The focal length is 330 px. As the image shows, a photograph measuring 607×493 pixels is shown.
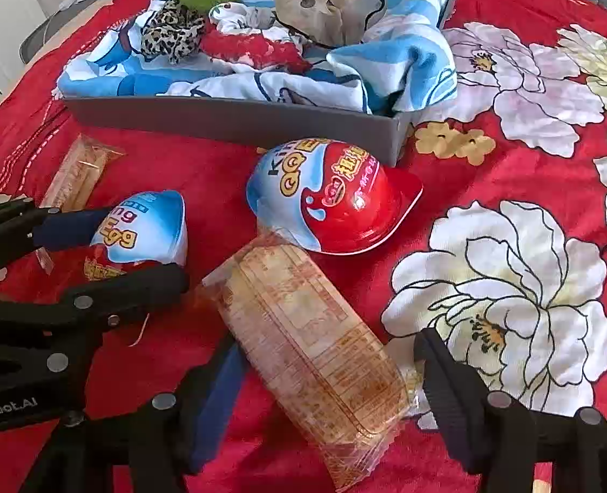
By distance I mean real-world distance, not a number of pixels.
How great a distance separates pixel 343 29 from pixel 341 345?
0.663 ft

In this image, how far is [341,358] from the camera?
10.1 centimetres

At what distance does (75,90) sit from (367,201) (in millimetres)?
257

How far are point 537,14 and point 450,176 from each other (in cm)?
25.7

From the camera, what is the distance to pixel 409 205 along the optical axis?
0.447ft

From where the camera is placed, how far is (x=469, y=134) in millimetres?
154

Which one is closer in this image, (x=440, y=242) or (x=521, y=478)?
(x=521, y=478)

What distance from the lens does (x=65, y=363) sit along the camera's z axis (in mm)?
73

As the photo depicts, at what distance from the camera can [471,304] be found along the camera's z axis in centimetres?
12.0

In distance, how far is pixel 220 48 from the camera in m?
0.183

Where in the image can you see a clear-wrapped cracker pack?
(309,347)

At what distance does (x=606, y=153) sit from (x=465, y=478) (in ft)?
0.632

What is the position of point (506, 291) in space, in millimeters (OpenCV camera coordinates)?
(83, 19, 117)

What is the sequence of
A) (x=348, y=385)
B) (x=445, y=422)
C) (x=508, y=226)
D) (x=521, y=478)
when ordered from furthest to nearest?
(x=508, y=226) → (x=348, y=385) → (x=445, y=422) → (x=521, y=478)

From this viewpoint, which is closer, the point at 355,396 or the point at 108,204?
the point at 355,396

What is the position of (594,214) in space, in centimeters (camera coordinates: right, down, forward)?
(14.4, -1.7, 11.8)

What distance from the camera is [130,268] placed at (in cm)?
11.7

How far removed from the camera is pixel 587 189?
0.125m
